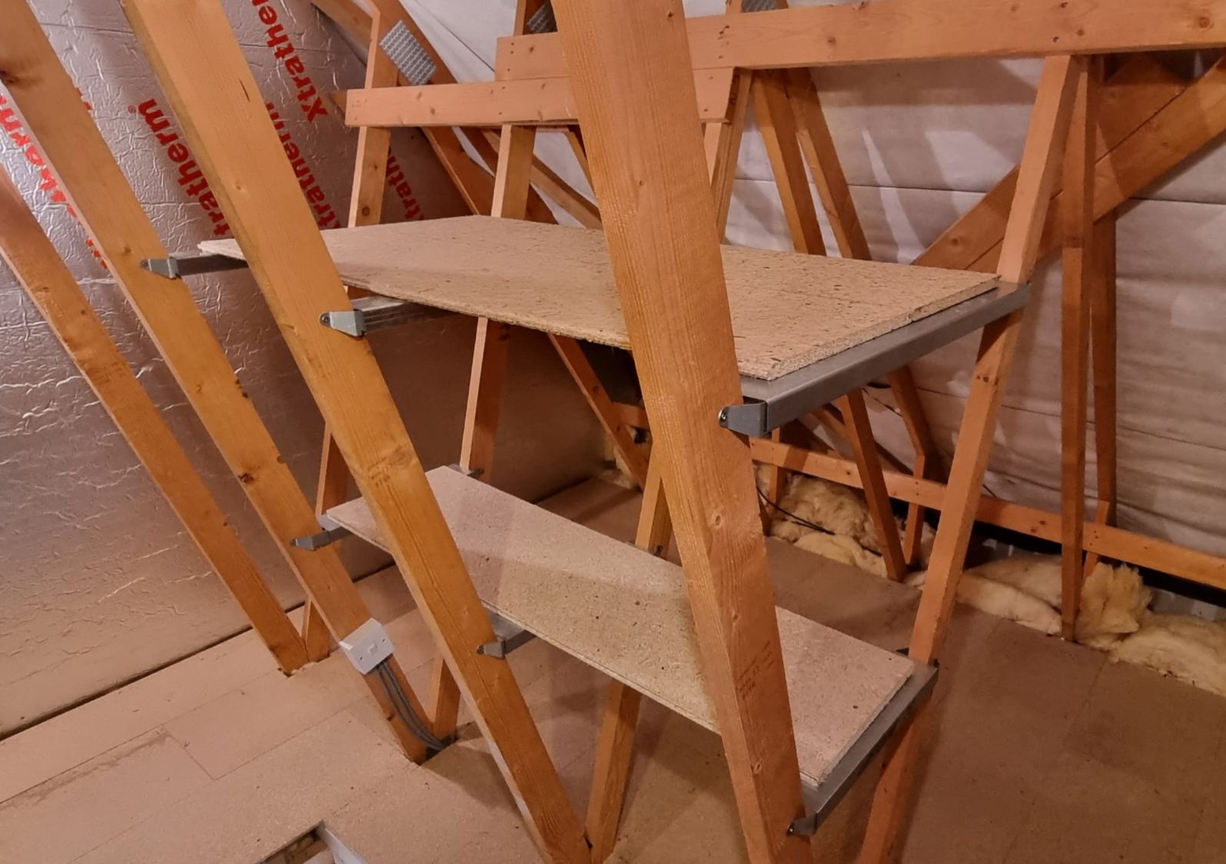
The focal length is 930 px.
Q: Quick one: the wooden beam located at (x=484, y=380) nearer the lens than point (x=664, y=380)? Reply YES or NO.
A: NO
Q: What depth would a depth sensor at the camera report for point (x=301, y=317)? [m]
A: 1.39 m
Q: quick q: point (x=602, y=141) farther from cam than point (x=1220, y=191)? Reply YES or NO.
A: NO
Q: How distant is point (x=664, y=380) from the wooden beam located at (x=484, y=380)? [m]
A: 1.13 m
